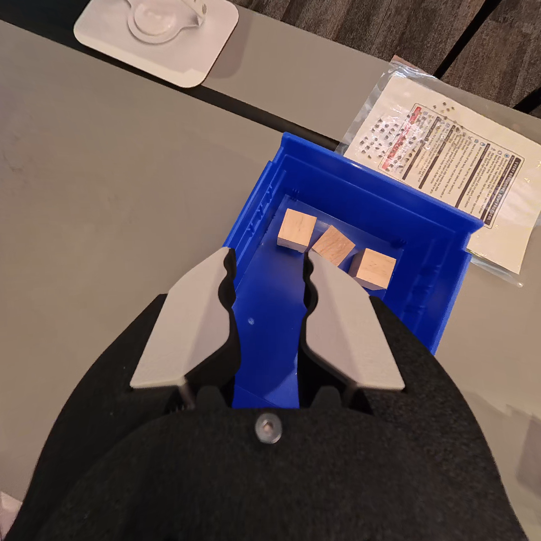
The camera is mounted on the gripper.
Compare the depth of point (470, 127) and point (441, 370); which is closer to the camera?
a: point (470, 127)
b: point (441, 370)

b

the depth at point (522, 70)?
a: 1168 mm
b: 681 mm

a

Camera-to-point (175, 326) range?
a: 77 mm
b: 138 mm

a

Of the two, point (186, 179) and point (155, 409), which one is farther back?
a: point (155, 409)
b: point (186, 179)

b

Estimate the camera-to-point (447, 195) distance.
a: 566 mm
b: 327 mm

b

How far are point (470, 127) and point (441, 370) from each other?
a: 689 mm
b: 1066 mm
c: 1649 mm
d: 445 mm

d

